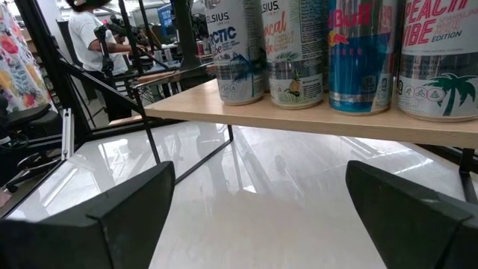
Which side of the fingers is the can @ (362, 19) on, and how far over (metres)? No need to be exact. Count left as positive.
-0.09
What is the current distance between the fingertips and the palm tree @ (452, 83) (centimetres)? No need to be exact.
16
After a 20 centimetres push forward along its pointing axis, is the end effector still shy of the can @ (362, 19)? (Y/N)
N
